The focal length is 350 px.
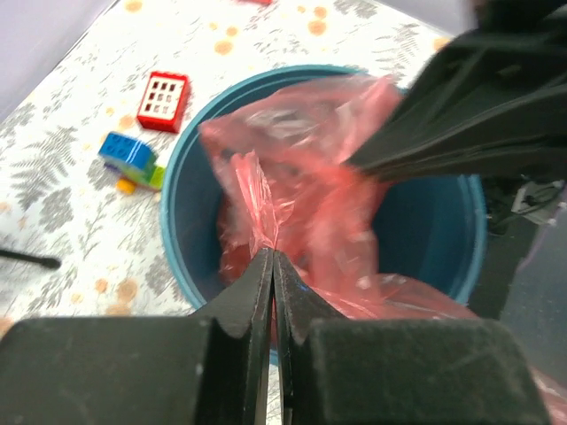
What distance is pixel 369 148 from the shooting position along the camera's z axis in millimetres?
178

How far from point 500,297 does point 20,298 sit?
0.706 meters

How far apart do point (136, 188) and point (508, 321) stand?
0.601 metres

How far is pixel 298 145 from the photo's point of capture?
19.5cm

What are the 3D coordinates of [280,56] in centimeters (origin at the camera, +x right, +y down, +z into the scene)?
(0.7, -29.3, 63.6)

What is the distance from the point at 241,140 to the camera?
0.203 meters

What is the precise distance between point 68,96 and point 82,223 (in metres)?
0.240

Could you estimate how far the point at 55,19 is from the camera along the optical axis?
594 mm

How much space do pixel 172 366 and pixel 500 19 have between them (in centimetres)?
20.1

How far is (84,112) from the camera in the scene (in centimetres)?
59.0

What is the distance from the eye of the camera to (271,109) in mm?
212

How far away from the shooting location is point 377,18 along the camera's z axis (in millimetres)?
671

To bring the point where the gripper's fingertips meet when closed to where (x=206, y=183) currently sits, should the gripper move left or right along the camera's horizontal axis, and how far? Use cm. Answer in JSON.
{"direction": "left", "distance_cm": 6.1}

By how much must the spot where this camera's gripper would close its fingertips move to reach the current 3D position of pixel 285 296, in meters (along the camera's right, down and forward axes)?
(0.004, 0.003, -0.057)

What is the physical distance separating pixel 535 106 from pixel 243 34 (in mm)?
622

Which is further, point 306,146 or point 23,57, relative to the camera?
point 23,57

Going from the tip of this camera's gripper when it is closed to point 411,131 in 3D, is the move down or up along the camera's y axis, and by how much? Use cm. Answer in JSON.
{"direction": "up", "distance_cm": 5.9}

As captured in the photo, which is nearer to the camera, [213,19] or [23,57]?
[23,57]

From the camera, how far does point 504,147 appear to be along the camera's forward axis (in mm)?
146

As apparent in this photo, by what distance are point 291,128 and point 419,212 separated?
184 mm

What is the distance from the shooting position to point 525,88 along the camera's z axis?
145 mm

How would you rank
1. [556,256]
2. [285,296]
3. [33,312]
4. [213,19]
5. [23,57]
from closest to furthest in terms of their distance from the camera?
[285,296] < [33,312] < [556,256] < [23,57] < [213,19]

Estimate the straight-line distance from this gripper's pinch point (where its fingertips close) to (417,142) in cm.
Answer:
8.5

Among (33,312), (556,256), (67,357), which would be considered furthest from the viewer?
(556,256)

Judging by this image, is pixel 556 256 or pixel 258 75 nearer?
pixel 258 75

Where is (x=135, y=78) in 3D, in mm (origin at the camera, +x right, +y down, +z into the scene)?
(-250, -244, 613)

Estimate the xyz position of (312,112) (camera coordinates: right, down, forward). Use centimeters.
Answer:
(2.1, -6.1, 20.7)
